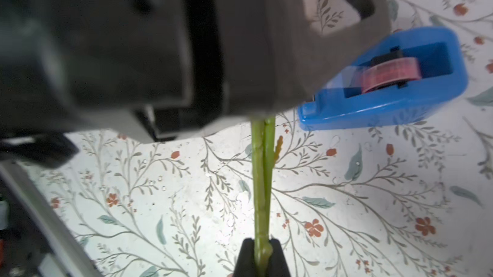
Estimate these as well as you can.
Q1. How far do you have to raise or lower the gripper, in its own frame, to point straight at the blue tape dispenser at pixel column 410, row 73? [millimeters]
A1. 61 millimeters up

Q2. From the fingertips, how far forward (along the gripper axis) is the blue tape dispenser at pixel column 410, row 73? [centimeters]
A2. 8.0 centimeters

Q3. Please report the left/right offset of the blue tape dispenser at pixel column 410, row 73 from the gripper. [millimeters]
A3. 101 millimeters to the right

